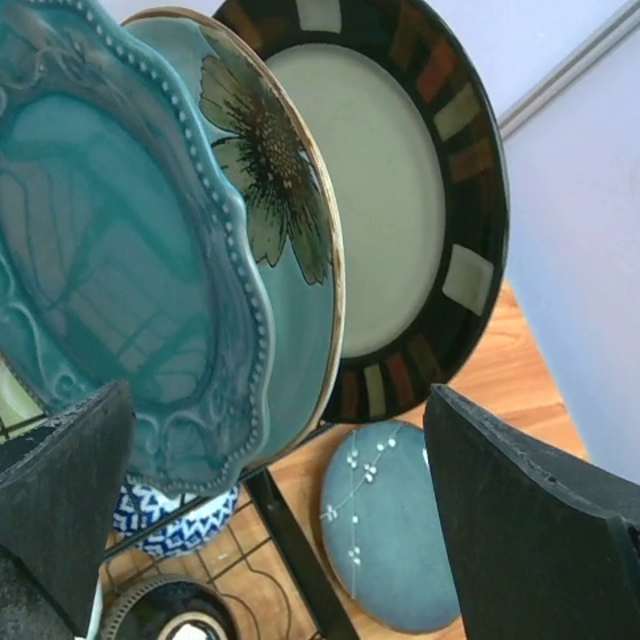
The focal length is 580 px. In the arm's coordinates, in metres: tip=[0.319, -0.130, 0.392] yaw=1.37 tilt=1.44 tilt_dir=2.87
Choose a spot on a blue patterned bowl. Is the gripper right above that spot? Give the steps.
Blue patterned bowl: at (146, 506)
Where the gripper would land: (56, 571)
Gap right in the image ≈ 0.048 m
Gap up in the image ≈ 0.044 m
Image right, in the arm's axes = (cos(yaw), sin(yaw)) = (cos(1.37), sin(1.37)) = (0.199, 0.980)
Image up, in the arm's axes = (-sin(yaw), cos(yaw)) = (-0.980, 0.199)
Move = gap right × image right + gap up × image up = 0.048 × (0.199, 0.980) + 0.044 × (-0.980, 0.199) = (-0.034, 0.056) m
Target = tip + move = (0.319, -0.130) + (-0.034, 0.056) = (0.285, -0.074) m
Length of the move = √((-0.034)² + 0.056²) = 0.066 m
Lined up (within 0.02 m)? 0.066 ≥ 0.02, so no
